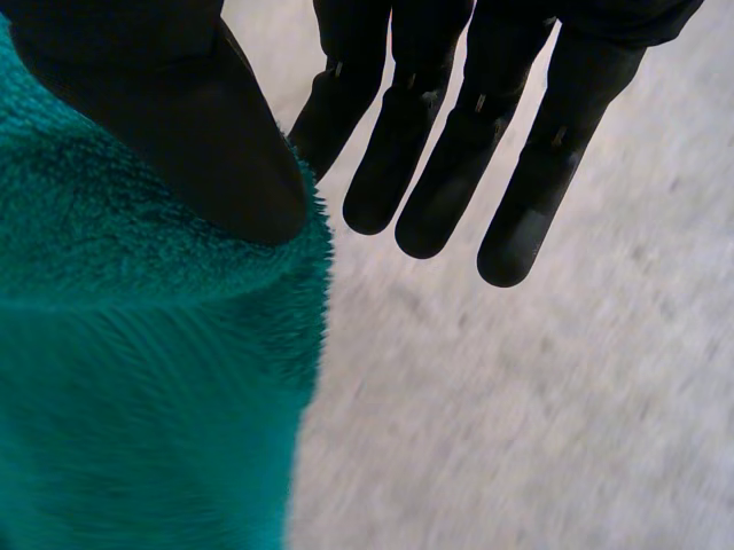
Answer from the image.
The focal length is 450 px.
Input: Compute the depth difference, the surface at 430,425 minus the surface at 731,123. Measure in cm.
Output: Around -11.5 centimetres.
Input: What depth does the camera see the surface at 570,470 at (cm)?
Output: Around 53.6 centimetres.
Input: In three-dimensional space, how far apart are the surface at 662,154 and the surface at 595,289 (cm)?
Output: Around 22.7 centimetres.
